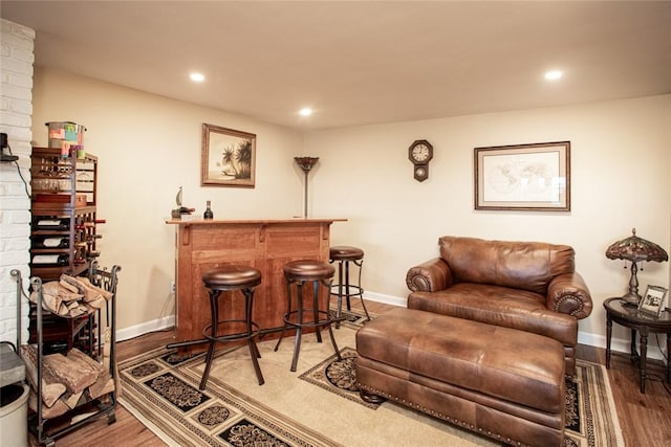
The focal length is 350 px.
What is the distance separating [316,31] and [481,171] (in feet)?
8.83

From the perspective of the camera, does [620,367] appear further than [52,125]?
Yes

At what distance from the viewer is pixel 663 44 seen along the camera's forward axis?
2273 mm

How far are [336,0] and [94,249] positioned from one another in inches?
106

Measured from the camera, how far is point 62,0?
189 cm

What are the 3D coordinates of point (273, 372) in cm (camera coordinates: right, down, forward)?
(-48, 115, 274)

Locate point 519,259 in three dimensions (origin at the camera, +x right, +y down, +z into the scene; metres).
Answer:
(1.81, 0.35, 3.49)

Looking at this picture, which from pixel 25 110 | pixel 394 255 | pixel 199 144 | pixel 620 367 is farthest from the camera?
pixel 394 255

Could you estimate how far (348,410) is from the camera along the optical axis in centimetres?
225

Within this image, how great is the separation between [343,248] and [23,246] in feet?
9.05

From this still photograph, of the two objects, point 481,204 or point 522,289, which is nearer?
point 522,289

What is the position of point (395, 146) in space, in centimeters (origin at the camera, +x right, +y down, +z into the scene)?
(79, -102, 467)

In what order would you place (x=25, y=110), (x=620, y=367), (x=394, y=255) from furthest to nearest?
1. (x=394, y=255)
2. (x=620, y=367)
3. (x=25, y=110)

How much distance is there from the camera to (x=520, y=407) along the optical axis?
6.00 ft

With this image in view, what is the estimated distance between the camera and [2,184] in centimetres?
207

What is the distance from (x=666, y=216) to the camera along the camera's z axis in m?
3.21

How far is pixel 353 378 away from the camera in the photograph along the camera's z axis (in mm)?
2658

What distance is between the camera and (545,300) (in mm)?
3062

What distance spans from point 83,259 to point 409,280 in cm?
270

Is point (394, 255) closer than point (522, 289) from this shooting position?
No

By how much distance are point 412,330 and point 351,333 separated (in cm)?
141

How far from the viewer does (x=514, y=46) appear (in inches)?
92.2

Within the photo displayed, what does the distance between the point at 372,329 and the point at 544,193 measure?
2602mm
